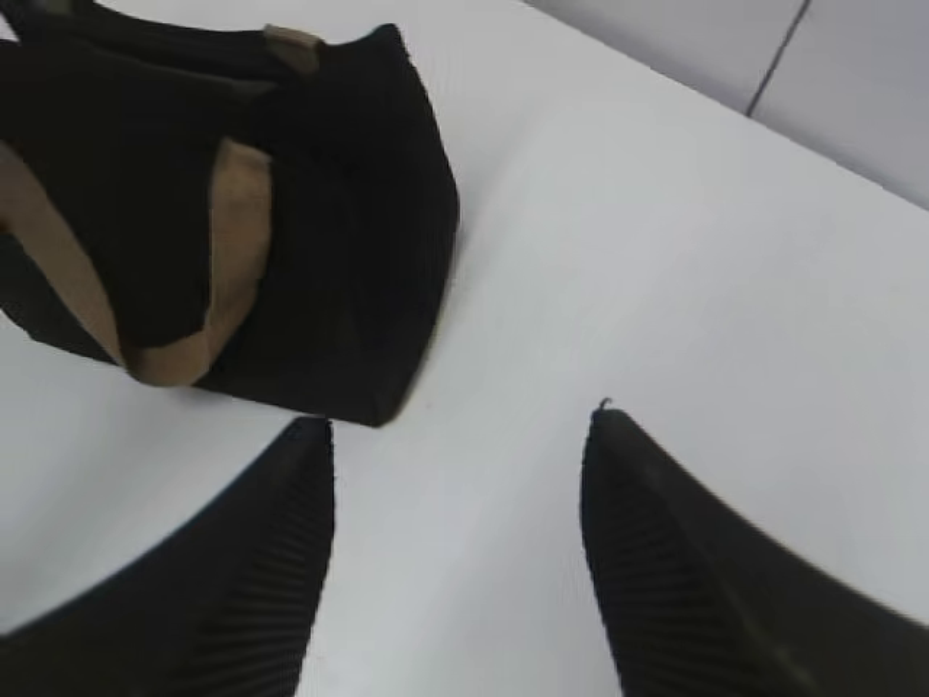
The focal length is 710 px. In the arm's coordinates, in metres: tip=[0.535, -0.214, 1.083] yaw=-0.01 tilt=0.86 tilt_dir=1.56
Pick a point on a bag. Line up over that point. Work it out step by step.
Bag: at (318, 219)
Where the gripper would land: (452, 596)
Gap right in the picture ≈ -0.057 m
Gap up in the picture ≈ 0.141 m
Picture right, in the arm's axes = (cos(yaw), sin(yaw)) = (cos(-0.01), sin(-0.01)) = (1.000, -0.010)
Picture up, in the arm's axes = (-sin(yaw), cos(yaw)) = (0.010, 1.000)
Move = gap right × picture right + gap up × picture up = -0.057 × (1.000, -0.010) + 0.141 × (0.010, 1.000) = (-0.056, 0.142) m
Target = tip + move = (0.535, -0.214) + (-0.056, 0.142) = (0.479, -0.072) m
Length of the move = √((-0.056)² + 0.142²) = 0.153 m
Lined up before moving (within 0.02 m)? 0.153 ≥ 0.02, so no
